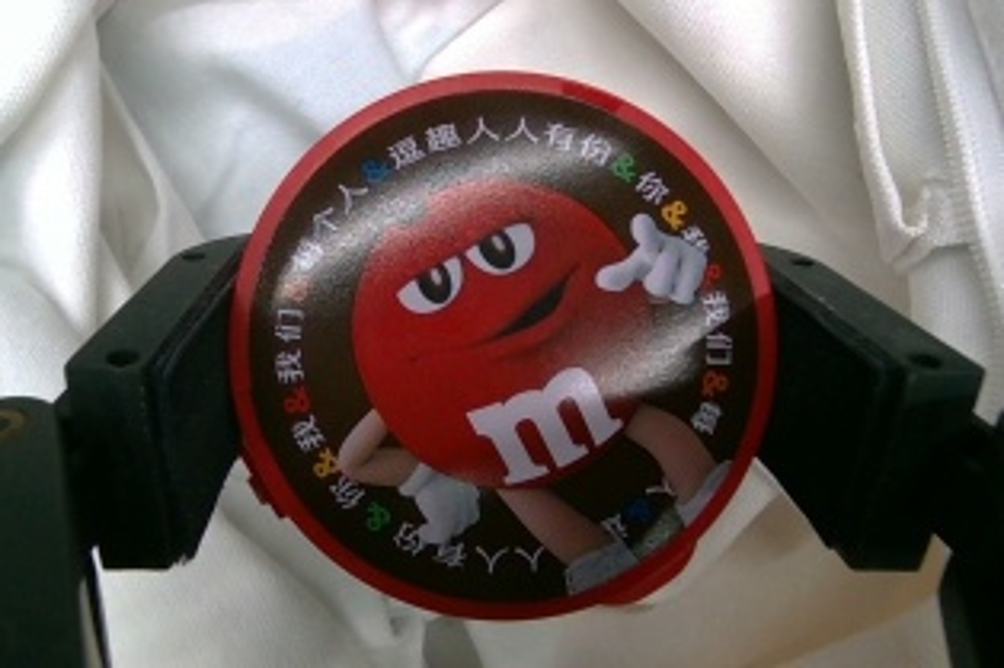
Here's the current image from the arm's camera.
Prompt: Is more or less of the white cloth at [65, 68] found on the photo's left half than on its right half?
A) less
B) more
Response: B

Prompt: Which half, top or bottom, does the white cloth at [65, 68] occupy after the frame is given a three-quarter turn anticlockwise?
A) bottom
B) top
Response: B

